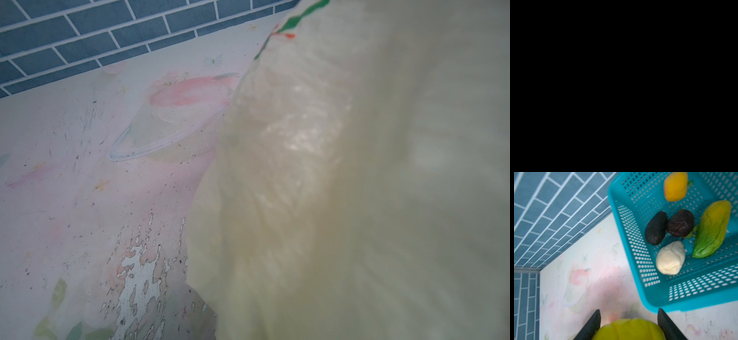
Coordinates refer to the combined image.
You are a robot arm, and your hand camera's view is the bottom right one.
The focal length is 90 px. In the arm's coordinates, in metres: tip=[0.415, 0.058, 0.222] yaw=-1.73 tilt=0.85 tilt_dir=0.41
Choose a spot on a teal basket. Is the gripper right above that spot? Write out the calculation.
Teal basket: at (651, 299)
Going straight down, the gripper lands at: (626, 313)
Gap right in the picture: about -0.011 m, ignoring height (the point only appears right of the landing spot because of the viewpoint)
Gap up in the picture: about -0.006 m, ignoring height (the point only appears above the landing spot because of the viewpoint)
Picture right, in the arm's axes = (cos(yaw), sin(yaw)) = (cos(-1.73), sin(-1.73)) = (-0.159, -0.987)
Picture up, in the arm's axes = (-sin(yaw), cos(yaw)) = (0.987, -0.159)
Move = gap right * picture right + gap up * picture up = -0.011 * (-0.159, -0.987) + (-0.006) * (0.987, -0.159) = (-0.004, 0.012) m
New position = tip + move = (0.415, 0.058) + (-0.004, 0.012) = (0.411, 0.070) m
Distance to move = sqrt((-0.004)^2 + 0.012^2) = 0.013 m
Lined up (within 0.02 m)? 0.013 < 0.02, so yes
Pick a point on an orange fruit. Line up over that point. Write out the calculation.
Orange fruit: at (674, 186)
Going straight down, the gripper lands at: (626, 313)
Gap right in the picture: about 0.056 m
Gap up in the picture: about 0.248 m
Picture right, in the arm's axes = (cos(yaw), sin(yaw)) = (cos(-1.73), sin(-1.73)) = (-0.159, -0.987)
Picture up, in the arm's axes = (-sin(yaw), cos(yaw)) = (0.987, -0.159)
Move = gap right * picture right + gap up * picture up = 0.056 * (-0.159, -0.987) + 0.248 * (0.987, -0.159) = (0.236, -0.095) m
New position = tip + move = (0.415, 0.058) + (0.236, -0.095) = (0.651, -0.037) m
Distance to move = sqrt(0.236^2 + (-0.095)^2) = 0.254 m
Lined up to begin with (within 0.02 m)? 0.254 >= 0.02, so no
